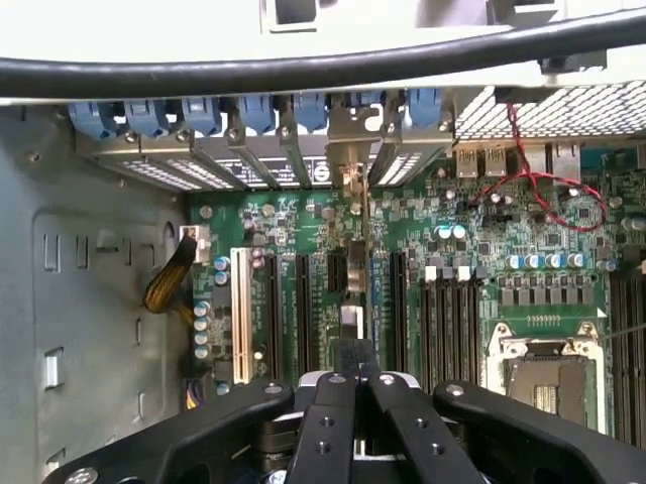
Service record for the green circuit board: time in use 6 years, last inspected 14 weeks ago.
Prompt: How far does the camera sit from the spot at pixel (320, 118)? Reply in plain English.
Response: By my estimate, the spot at pixel (320, 118) is 145 millimetres from the camera.

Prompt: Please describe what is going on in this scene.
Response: A black mechanical gripper is positioned over the inside of an open computer. A green board with slots and small components fills much of the view, with bare metal casing to the left. A row of blue clips runs along the upper edge of the case, and a thick black cable crosses above it.

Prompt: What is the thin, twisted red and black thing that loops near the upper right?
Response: It is a thin cable made of red and black wires.

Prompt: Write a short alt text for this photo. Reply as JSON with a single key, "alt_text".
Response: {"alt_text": "A black gripper reaching into an open computer case with a green circuit board"}

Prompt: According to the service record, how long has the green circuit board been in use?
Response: The green circuit board has been in use for 6 years.

